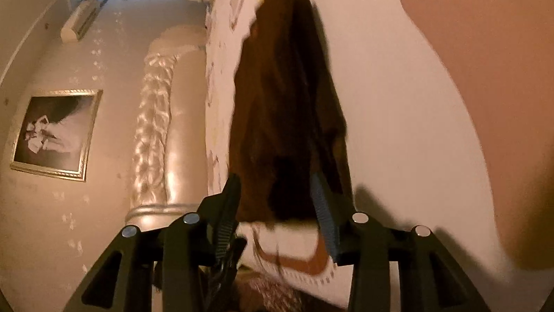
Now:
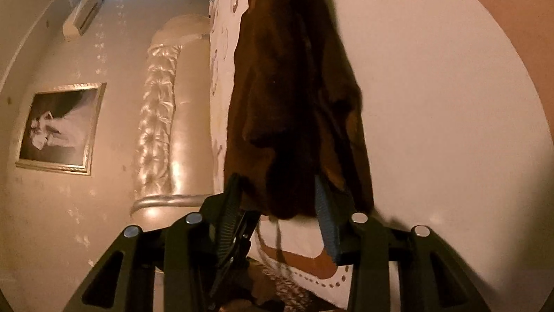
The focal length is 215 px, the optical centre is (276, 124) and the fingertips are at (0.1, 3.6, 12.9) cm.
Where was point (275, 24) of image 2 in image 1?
[277, 65]
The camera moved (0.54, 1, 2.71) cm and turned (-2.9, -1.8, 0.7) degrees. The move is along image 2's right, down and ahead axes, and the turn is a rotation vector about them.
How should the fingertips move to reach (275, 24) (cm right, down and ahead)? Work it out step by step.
Same point in image 1: (277, 65)
Lens distortion: too large to triangulate
Estimated depth: about 12.7 cm
Right of the camera: about -0.1 cm
Down from the camera: about -6.4 cm
Offset = (right, down, depth) - fingertips = (-0.1, -6.4, 12.7) - (0.1, 3.6, 12.9) = (-0.2, -10.0, -0.2) cm
Is that point where the fingertips would close? no
